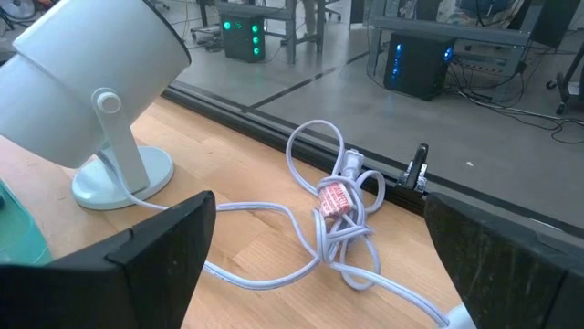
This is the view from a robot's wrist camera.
The gripper-frame move from the fingertips to the white lamp at pixel (102,55) is 16.5 cm to the left, 5.6 cm up and 15.8 cm forward.
